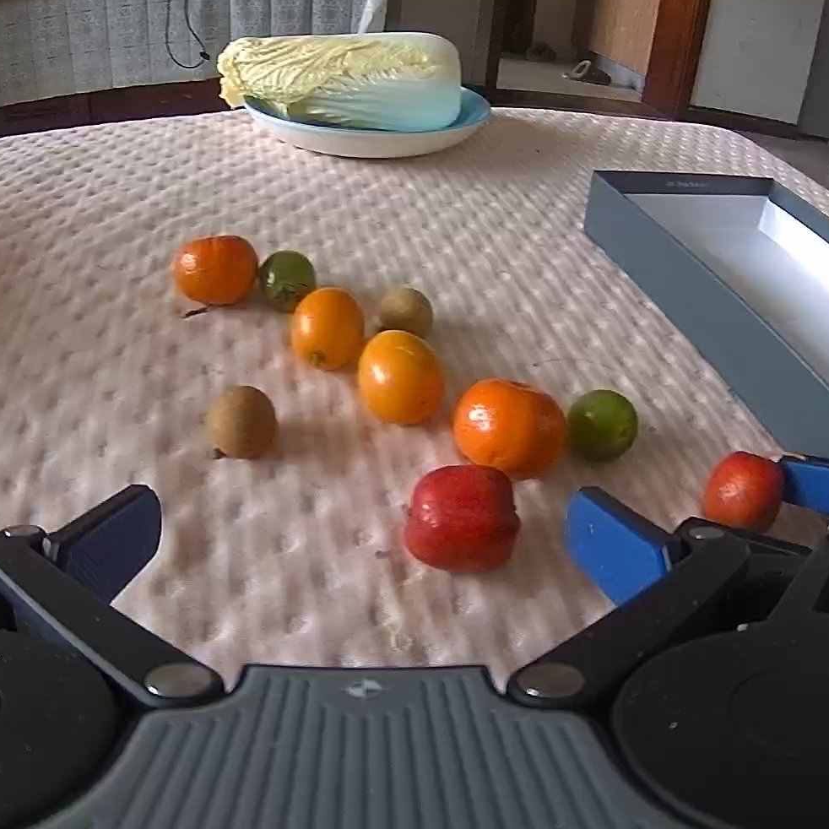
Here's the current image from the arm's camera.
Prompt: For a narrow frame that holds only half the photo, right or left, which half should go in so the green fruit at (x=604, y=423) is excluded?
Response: left

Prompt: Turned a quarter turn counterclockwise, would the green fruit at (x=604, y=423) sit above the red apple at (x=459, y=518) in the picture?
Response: yes

